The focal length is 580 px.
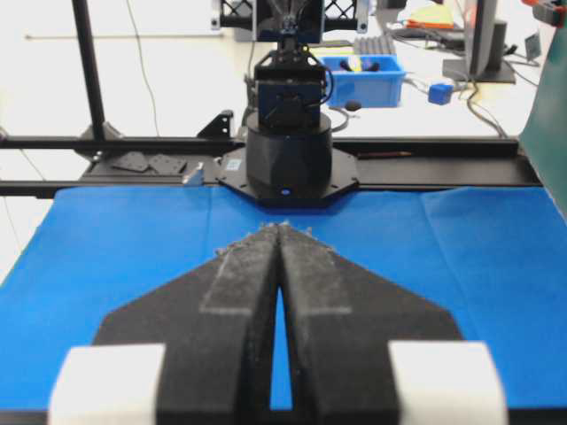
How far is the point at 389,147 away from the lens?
0.729 metres

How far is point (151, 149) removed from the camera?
2.468 feet
